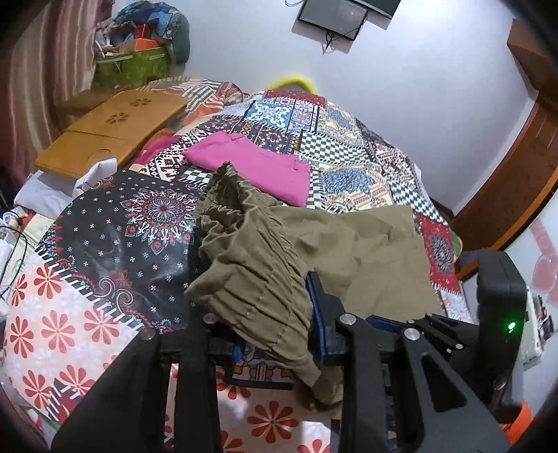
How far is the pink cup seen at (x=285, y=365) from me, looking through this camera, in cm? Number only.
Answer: Not visible
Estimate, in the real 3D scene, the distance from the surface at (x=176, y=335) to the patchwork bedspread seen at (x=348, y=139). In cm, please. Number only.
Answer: 69.4
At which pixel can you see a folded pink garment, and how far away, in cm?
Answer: (x=258, y=167), 39.1 cm
